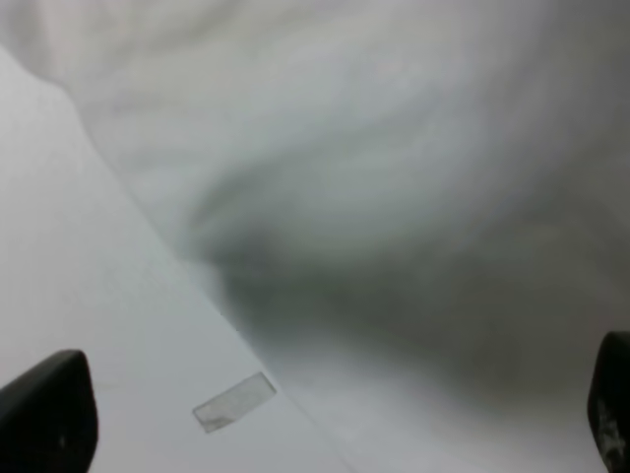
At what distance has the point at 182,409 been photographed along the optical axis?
0.760 ft

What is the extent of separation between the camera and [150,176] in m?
0.20

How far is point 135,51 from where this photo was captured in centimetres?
18.9

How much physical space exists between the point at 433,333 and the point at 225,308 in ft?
0.27

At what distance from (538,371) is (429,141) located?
0.348ft

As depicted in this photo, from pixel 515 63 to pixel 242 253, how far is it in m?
0.11

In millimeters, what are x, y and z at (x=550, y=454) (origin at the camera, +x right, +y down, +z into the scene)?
(98, 92, 252)

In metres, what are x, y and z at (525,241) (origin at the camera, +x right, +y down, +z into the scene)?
(0.079, 0.003, 0.225)

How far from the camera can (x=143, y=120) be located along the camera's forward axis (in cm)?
19.6

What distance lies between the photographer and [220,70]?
0.637ft

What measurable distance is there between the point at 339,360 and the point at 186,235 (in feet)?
0.25

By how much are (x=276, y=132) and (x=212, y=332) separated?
78 mm

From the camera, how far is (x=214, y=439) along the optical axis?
23.8 cm

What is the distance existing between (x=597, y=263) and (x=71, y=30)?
0.20 metres

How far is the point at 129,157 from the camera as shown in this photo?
0.653 ft

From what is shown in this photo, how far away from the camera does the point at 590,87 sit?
206mm

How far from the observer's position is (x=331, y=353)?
233 millimetres

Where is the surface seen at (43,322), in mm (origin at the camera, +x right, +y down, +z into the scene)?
(-96, 31, 213)
